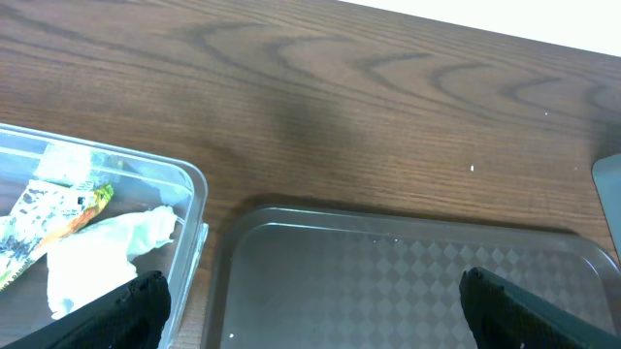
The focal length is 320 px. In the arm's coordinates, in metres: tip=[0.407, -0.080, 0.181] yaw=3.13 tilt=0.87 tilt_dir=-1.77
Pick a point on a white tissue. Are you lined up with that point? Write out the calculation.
White tissue: pixel (91, 256)
Going straight down, the gripper lands at: (263, 298)
Gap right in the image ≈ -0.128 m
Gap up in the image ≈ 0.026 m
Image right, in the arm's axes = (cos(yaw), sin(yaw)) = (cos(3.13), sin(3.13)) = (-1.000, 0.012)
Image up, in the arm's axes = (-sin(yaw), cos(yaw)) = (-0.012, -1.000)
Move = gap right * image right + gap up * image up = -0.128 * (-1.000, 0.012) + 0.026 * (-0.012, -1.000) = (0.128, -0.028) m
Target = tip + move = (0.407, -0.080) + (0.128, -0.028) = (0.535, -0.108) m
Distance to move = sqrt(0.128^2 + (-0.028)^2) = 0.131 m
Lined up (within 0.02 m)? 0.131 >= 0.02, so no
